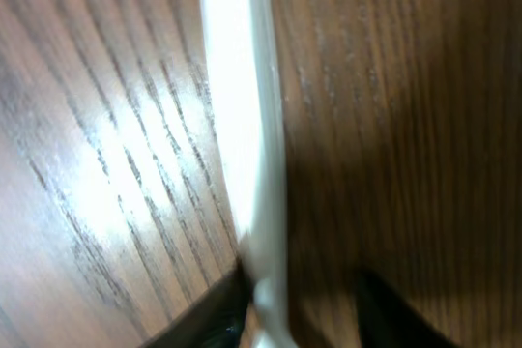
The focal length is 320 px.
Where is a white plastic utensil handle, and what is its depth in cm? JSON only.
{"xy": [239, 29], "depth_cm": 6.9}
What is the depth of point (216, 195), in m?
0.09
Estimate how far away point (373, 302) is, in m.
0.07
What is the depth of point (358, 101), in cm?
7.6
